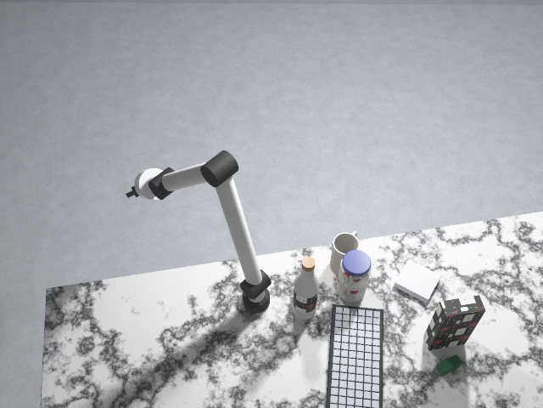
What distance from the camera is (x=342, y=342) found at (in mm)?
1457

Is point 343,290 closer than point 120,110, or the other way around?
point 343,290

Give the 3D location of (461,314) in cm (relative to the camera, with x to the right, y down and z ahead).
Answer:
(42.3, 24.6, 132.3)

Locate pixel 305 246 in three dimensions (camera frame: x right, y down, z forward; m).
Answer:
(0.144, 0.181, 2.566)

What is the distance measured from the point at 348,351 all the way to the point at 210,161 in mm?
595

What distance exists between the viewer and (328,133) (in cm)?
296.6

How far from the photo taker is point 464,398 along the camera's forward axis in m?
1.393

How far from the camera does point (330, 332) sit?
4.873 feet

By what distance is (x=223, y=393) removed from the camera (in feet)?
4.594

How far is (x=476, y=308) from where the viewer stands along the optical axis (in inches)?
52.30

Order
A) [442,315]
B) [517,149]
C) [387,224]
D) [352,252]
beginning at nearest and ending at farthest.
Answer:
1. [442,315]
2. [352,252]
3. [387,224]
4. [517,149]

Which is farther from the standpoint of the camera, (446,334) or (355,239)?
(355,239)

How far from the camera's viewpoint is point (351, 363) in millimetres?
1426

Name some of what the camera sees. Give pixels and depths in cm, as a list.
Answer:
- mug (344, 246): 159.1 cm
- box (417, 280): 155.6 cm

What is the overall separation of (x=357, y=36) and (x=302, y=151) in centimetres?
94.5

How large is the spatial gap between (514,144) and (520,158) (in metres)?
0.094

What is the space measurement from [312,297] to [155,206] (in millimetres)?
1432

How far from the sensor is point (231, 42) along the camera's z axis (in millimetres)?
3394
